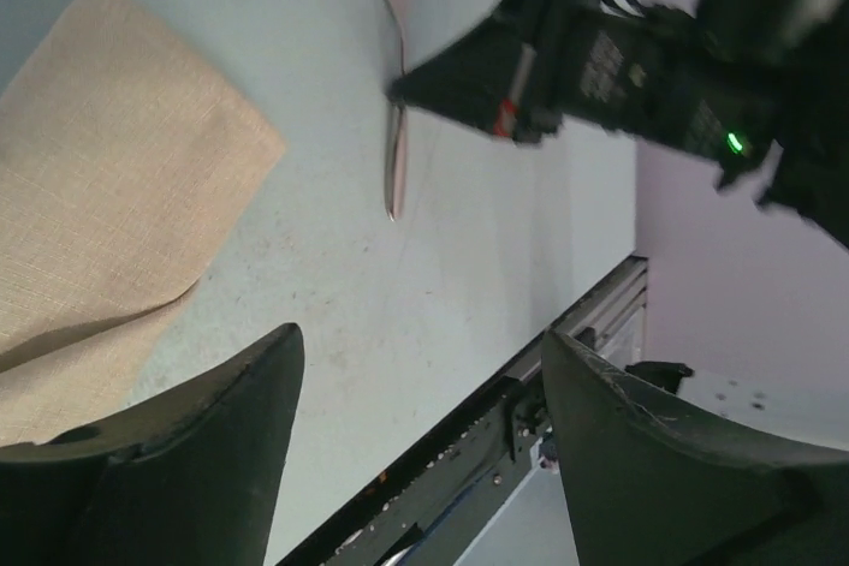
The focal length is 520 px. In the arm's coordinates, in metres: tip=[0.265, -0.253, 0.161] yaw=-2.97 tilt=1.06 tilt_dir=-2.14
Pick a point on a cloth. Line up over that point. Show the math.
Cloth: pixel (123, 152)
Spot straight below the gripper: (199, 285)
Gap right in the image: about -0.030 m
Gap up in the image: about 0.058 m
Image right, in the arm's axes = (cos(yaw), sin(yaw)) = (cos(-2.97), sin(-2.97)) = (-0.985, -0.171)
Image up, in the arm's axes = (-sin(yaw), cos(yaw)) = (0.171, -0.985)
Move = gap right * image right + gap up * image up = -0.030 * (-0.985, -0.171) + 0.058 * (0.171, -0.985) = (0.039, -0.052) m
New position = tip + move = (0.265, -0.253) + (0.039, -0.052) = (0.304, -0.305) m
Length of the move = sqrt(0.039^2 + (-0.052)^2) = 0.065 m
Lined up before moving (within 0.02 m)? 0.065 >= 0.02, so no
